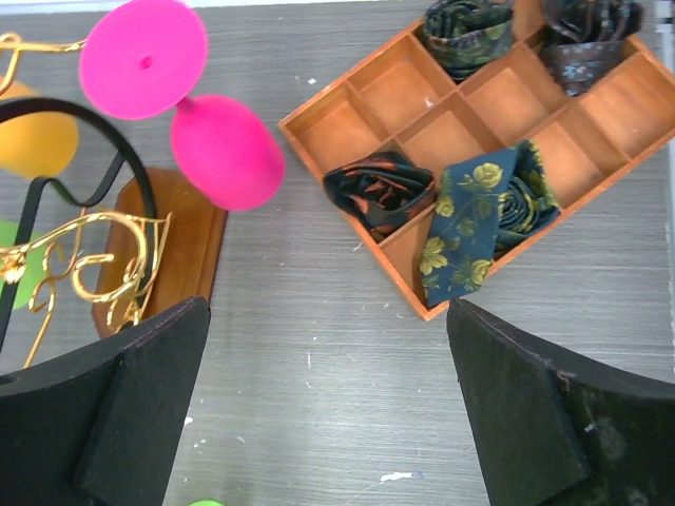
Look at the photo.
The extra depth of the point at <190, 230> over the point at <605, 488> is 16.0 inches.
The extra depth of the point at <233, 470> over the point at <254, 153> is 4.9 inches.
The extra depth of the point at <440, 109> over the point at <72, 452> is 14.9 inches.
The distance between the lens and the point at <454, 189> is 15.6 inches.
